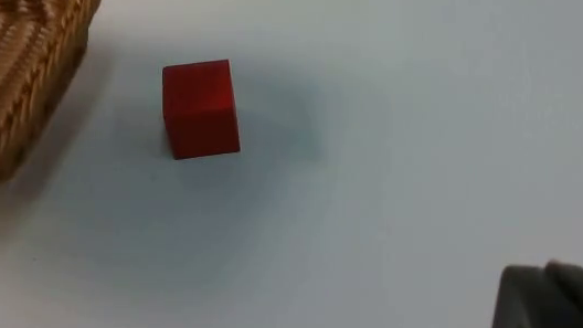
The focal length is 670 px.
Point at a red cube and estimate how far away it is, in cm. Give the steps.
Pixel: (200, 108)
Edge pixels: (193, 63), (205, 156)
Size in the image = sqrt((205 - 193)**2 + (156 - 63)**2) = 94 px
Real size ~ 6.8 cm
Distance from the camera = focal length * real size / size in the image = 670 * 6.8 / 94 = 48.5 cm
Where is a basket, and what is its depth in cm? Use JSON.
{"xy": [3, 44], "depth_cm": 56.1}
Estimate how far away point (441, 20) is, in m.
0.588
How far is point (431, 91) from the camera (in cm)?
53.1
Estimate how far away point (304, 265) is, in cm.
43.2
